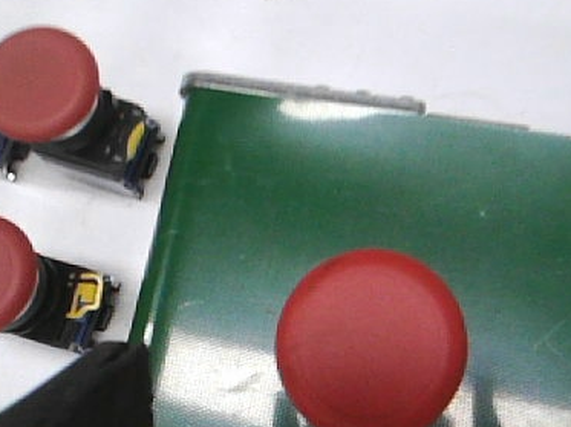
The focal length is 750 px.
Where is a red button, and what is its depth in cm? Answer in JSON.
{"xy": [371, 329], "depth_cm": 14.5}
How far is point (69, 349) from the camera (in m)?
0.268
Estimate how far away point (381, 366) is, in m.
0.143
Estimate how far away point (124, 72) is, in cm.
32.0
